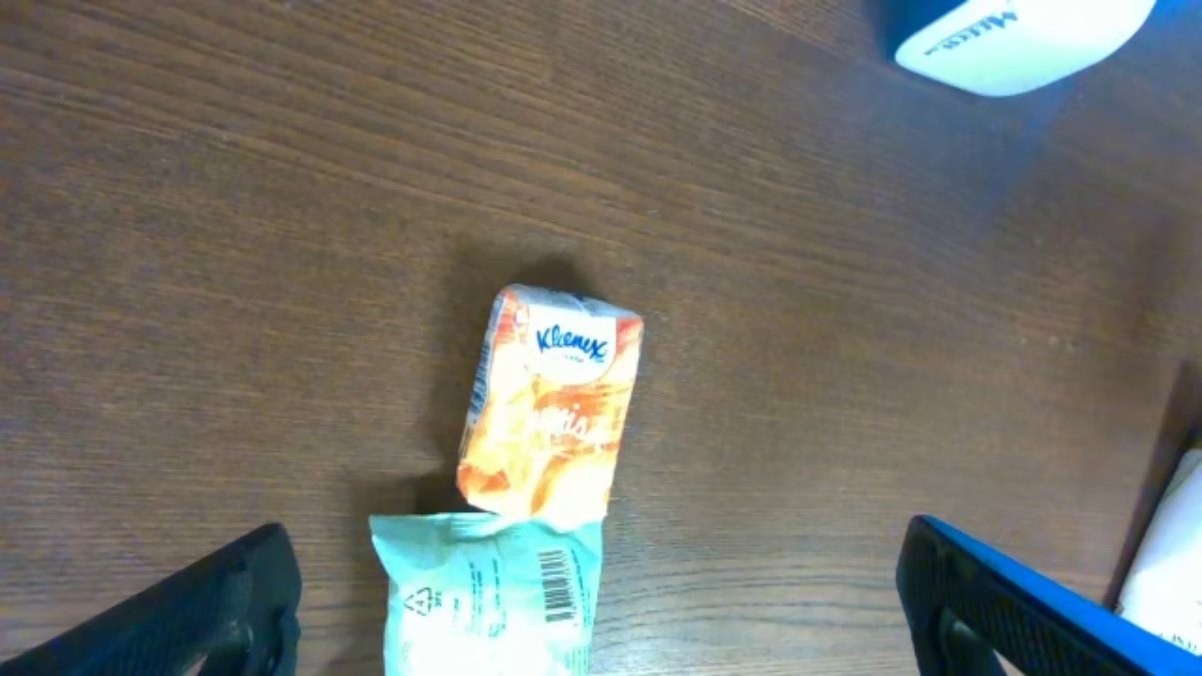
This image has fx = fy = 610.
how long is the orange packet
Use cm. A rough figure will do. 8 cm
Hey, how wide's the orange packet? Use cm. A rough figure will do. 5 cm
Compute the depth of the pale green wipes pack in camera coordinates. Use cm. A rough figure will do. 20 cm
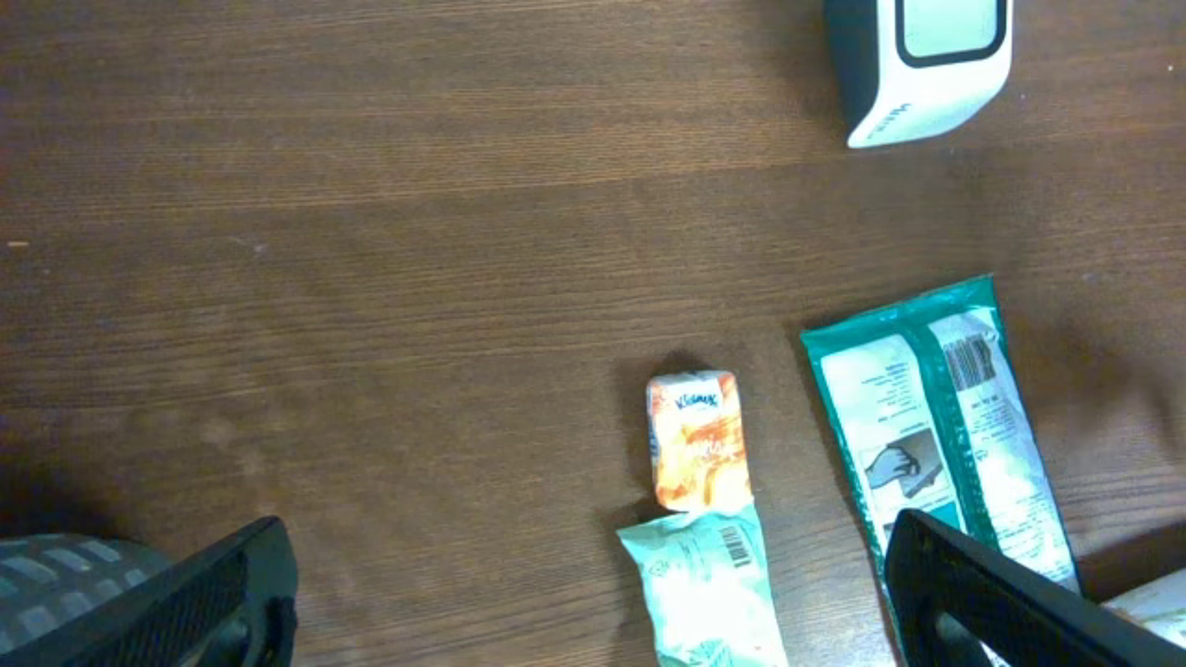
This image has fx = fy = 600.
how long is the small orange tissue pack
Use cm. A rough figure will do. 8 cm
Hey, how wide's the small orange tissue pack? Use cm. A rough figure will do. 5 cm
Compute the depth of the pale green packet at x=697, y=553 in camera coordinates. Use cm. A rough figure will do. 34 cm
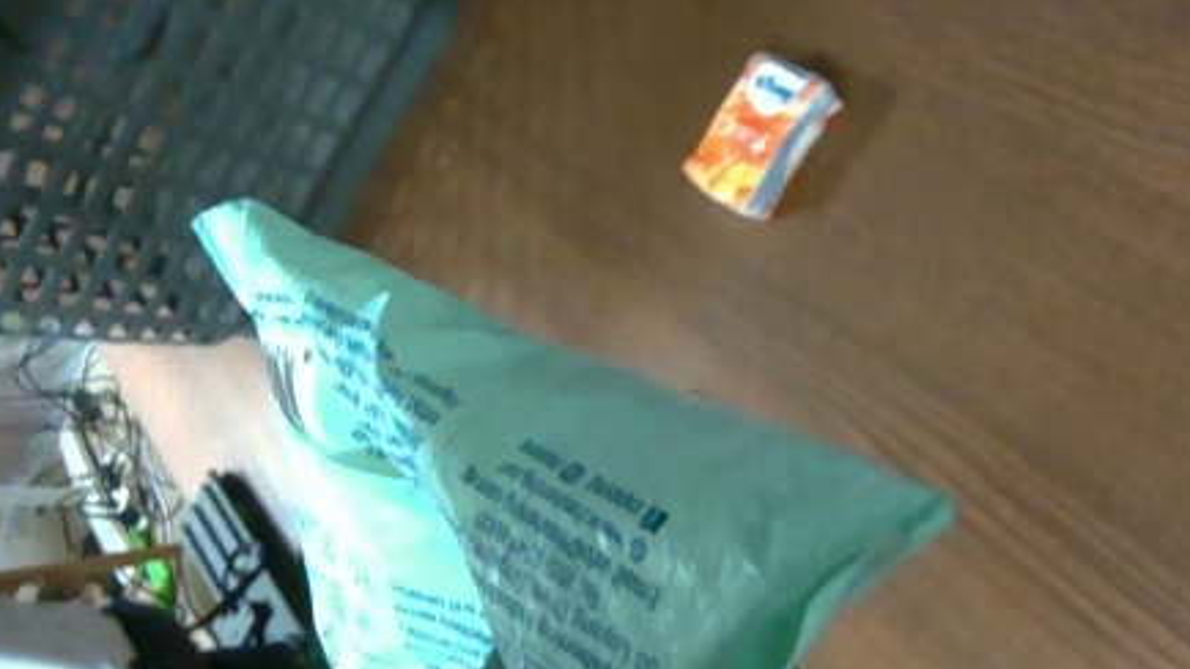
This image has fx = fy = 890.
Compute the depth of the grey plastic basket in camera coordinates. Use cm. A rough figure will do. 51 cm
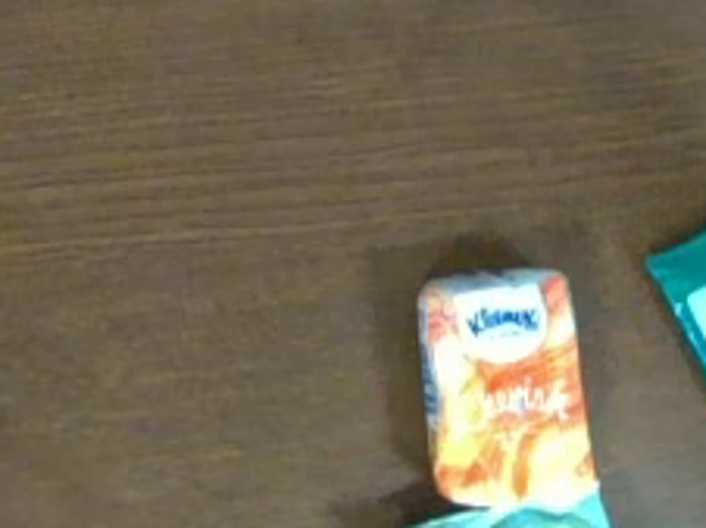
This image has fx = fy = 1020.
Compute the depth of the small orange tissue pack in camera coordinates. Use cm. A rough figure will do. 35 cm
